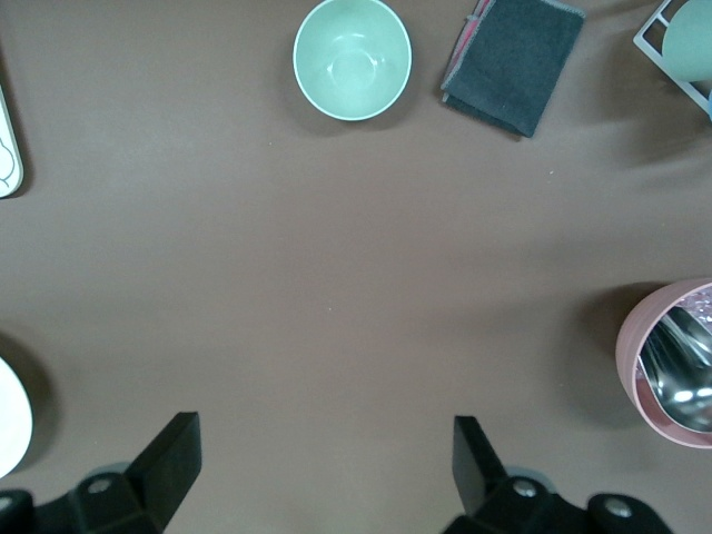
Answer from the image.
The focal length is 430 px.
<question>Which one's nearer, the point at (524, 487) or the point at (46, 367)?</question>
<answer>the point at (524, 487)</answer>
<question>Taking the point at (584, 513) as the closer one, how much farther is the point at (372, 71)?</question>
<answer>about 37.8 cm</answer>
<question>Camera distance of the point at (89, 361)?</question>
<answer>about 55.9 cm</answer>
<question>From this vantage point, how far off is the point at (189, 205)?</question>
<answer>about 51.7 cm</answer>
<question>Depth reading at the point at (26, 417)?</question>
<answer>about 54.4 cm</answer>
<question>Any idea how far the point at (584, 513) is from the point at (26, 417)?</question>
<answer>about 66.5 cm</answer>
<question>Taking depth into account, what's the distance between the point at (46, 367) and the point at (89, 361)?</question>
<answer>about 6.0 cm</answer>
